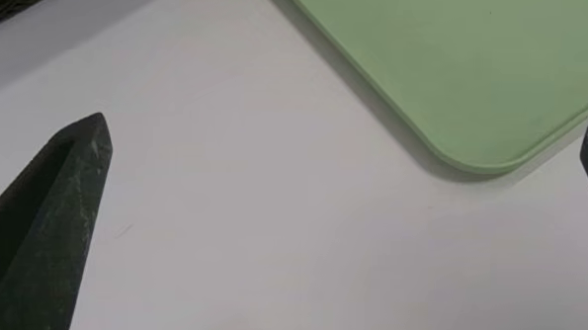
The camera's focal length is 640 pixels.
In camera coordinates, point <308, 199> has a depth of 32.7 cm.
The depth at point <238, 195> is 33.2 cm.
The depth at point <267, 60> is 37.0 cm.
